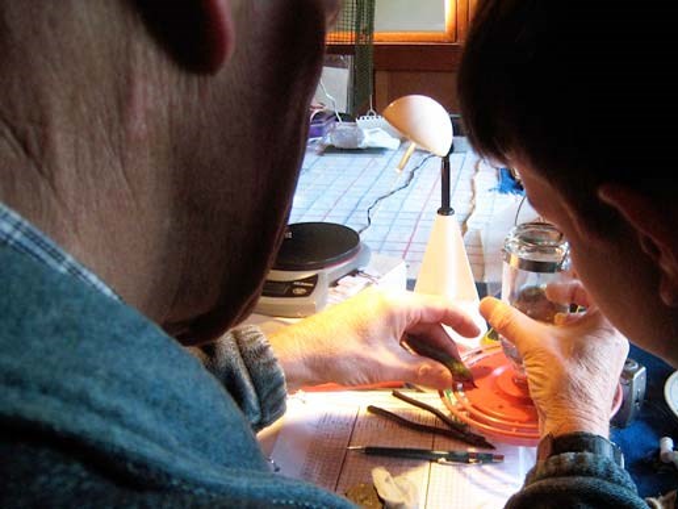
Tell which of the pen on table and the clear glass container is physically bigger.
Answer: The clear glass container
0.1 m wide hole, the clear glass container pass or not
Write 1 for yes and 0 for no.
Answer: 1
The lamp stand and the pen on table: which of them is farther from the lens?
Answer: The lamp stand
In the real world, how wide is the pen on table? [meters]
Answer: 0.010 m
How far into the scene is the red plastic dish, counting from the camera? [meters]
Answer: 1.011 m
Measure the lamp stand for me, longest side. [meters]
Answer: 0.246 m
